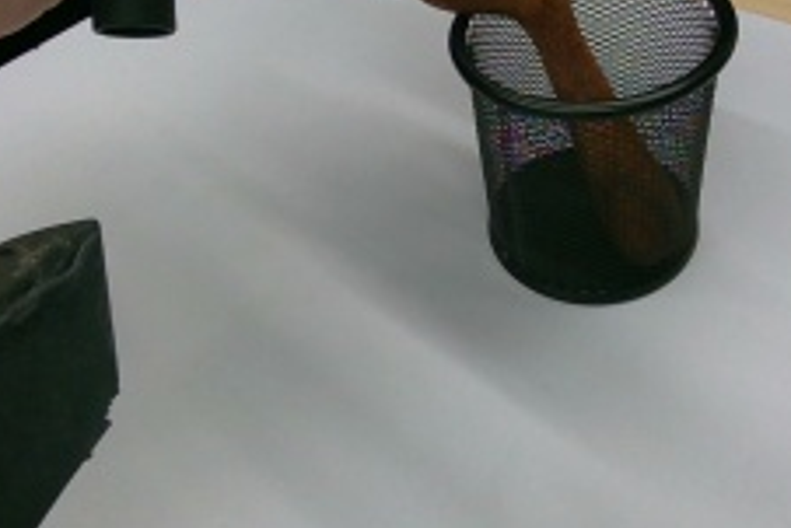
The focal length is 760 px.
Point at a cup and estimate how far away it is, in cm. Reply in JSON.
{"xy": [589, 131], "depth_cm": 22.4}
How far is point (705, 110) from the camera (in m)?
0.238
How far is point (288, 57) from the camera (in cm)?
43.4
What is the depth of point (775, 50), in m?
0.367
